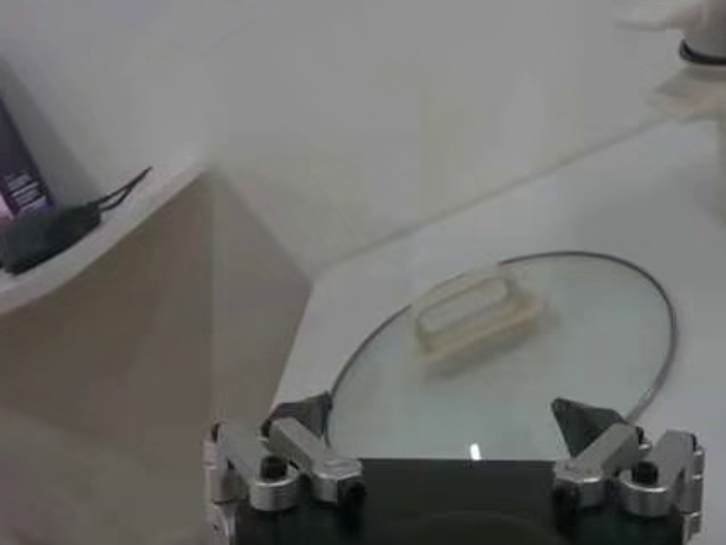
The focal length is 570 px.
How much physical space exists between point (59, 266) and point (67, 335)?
1.490 ft

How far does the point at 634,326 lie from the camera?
38.0 centimetres

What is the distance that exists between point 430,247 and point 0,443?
2.568 feet

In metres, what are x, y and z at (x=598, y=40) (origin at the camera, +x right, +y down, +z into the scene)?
(0.276, -0.272, 0.630)

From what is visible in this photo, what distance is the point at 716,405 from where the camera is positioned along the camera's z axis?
0.298m

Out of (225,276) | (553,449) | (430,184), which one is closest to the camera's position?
(553,449)

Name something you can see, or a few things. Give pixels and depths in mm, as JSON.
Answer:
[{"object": "lid", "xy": [497, 353], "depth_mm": 428}]

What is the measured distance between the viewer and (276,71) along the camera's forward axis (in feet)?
2.239

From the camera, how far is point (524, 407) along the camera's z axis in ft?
1.215

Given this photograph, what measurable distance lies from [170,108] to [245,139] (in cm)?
9.6

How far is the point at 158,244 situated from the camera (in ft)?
2.605

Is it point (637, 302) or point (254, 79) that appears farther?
point (254, 79)

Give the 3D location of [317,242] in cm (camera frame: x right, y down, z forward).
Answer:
(-5.9, -4.1, 77.6)

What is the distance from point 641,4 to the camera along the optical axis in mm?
328

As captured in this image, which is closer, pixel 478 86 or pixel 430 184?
pixel 478 86

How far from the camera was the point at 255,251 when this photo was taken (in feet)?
2.587

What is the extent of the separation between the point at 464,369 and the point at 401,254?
0.918 feet

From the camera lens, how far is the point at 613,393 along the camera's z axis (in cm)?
34.1
